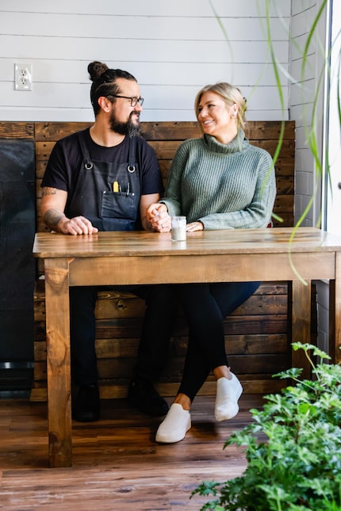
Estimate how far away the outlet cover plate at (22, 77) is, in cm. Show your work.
Opposite edges: (22, 64), (22, 91)
Physical size ≈ 13.6 cm
Size in pixels = 91 - 64 = 27 px
Focal length ≈ 730 px
Depth = focal length * physical size / size in pixels = 730 * 13.6 / 27 = 367.7 cm
